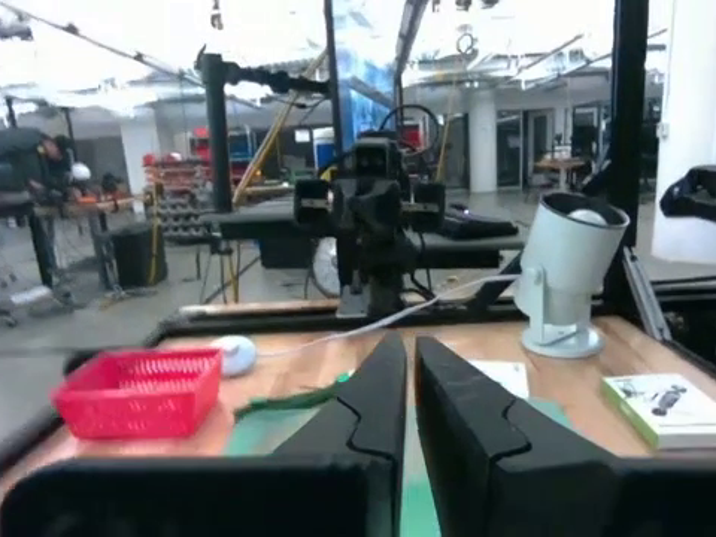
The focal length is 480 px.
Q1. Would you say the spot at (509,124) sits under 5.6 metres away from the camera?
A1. Yep.

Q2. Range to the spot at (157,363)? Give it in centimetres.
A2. 53.9 centimetres.

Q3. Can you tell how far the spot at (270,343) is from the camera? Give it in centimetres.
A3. 60.5 centimetres.

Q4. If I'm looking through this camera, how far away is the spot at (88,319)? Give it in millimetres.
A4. 2899 millimetres.

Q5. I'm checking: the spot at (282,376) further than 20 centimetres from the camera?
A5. Yep.

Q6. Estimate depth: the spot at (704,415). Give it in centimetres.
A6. 36.7 centimetres.

